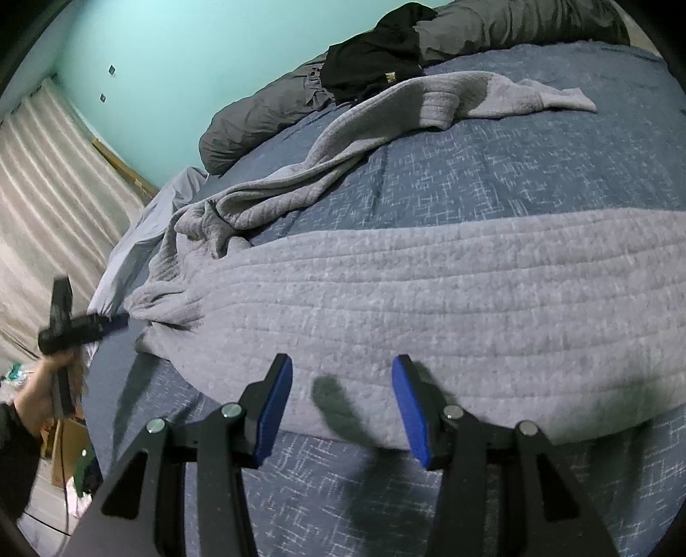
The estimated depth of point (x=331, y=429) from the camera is 0.127 m.
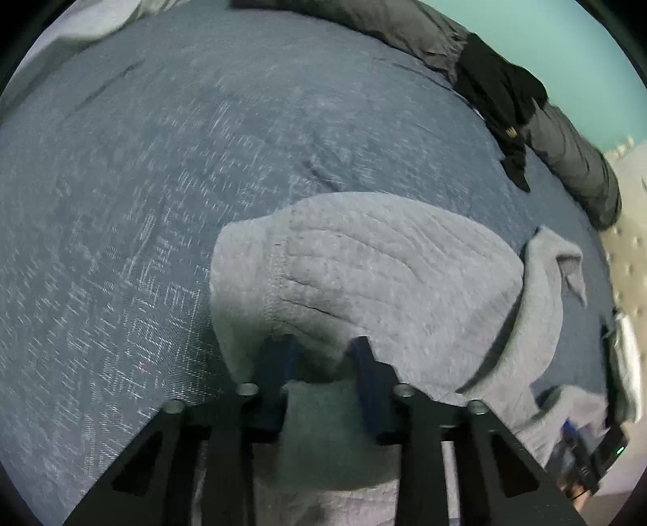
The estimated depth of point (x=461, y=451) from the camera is 0.054 m.
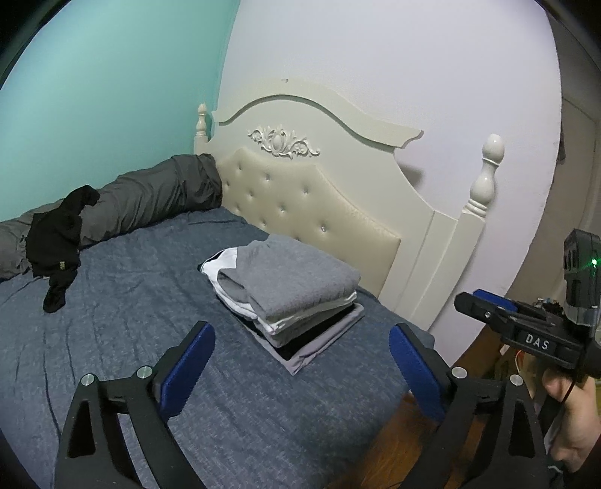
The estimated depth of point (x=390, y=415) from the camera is 0.387 m.
